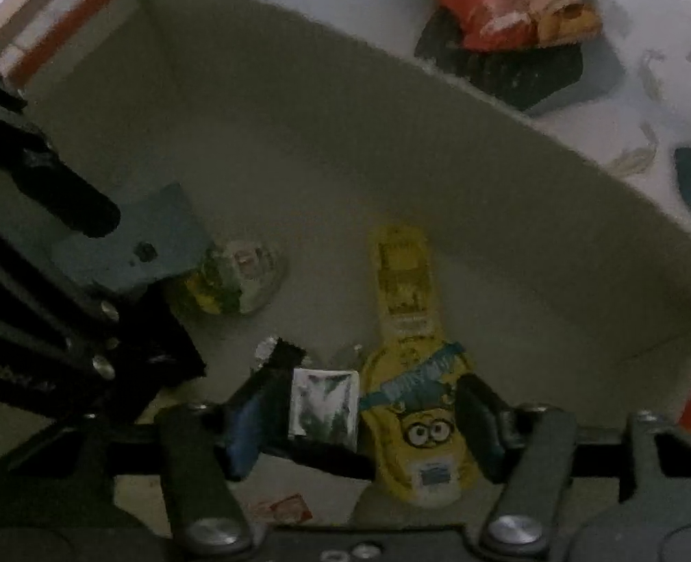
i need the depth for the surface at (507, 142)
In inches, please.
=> I'd say 5.6 in.
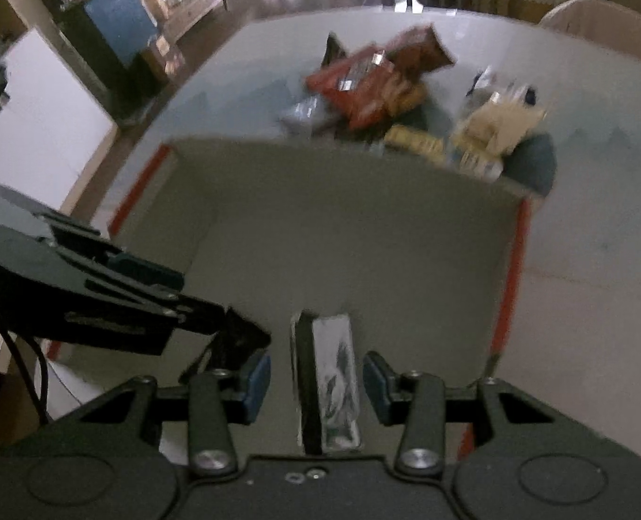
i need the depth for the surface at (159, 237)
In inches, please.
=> I'd say 11.0 in.
